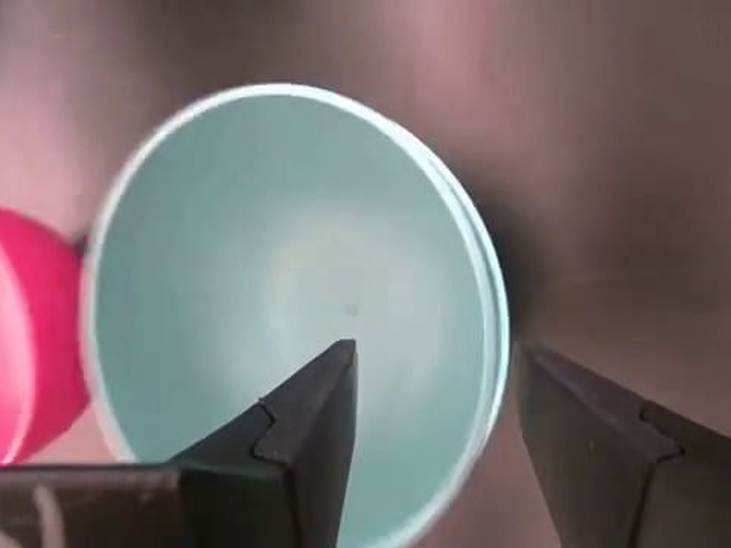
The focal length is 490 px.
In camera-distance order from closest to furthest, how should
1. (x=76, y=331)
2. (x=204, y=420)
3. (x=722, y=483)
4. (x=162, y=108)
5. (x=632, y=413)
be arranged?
1. (x=722, y=483)
2. (x=632, y=413)
3. (x=204, y=420)
4. (x=76, y=331)
5. (x=162, y=108)

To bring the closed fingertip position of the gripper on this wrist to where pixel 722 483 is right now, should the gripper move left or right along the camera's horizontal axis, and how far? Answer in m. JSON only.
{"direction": "right", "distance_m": 0.019}

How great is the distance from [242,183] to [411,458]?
129 mm

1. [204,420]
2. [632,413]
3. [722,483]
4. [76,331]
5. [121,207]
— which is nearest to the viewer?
[722,483]

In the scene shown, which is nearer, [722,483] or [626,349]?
[722,483]

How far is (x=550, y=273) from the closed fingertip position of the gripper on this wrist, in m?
0.12

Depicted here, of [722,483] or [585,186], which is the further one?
[585,186]

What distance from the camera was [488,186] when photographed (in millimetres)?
212

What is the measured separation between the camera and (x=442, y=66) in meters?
0.22

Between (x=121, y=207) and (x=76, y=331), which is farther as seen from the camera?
(x=76, y=331)

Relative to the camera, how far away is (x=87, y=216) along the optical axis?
1.021 feet

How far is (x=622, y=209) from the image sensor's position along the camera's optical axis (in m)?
0.19

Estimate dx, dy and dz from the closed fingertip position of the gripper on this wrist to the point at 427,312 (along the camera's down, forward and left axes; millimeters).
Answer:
(-4, 102, -11)

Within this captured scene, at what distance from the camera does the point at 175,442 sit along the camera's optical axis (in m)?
0.20

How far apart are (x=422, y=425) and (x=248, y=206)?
4.61 inches

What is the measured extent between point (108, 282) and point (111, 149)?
13.9 centimetres

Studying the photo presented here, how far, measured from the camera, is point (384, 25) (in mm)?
226

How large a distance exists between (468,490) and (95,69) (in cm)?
31.3

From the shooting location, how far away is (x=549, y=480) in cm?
8.4

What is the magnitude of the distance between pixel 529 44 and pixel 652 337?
0.13 meters

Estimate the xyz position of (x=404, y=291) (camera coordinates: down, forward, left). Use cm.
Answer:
(0.8, 21.6, -1.7)

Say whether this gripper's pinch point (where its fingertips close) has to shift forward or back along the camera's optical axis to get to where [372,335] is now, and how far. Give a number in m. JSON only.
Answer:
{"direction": "forward", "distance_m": 0.117}

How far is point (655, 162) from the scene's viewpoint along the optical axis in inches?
7.32

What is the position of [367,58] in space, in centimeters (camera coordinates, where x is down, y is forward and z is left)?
(-10.0, 23.1, -0.1)

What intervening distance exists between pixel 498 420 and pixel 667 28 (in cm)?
17.3

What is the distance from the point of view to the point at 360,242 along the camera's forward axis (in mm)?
221

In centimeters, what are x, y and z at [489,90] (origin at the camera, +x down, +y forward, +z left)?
(-7.9, 20.9, -5.3)
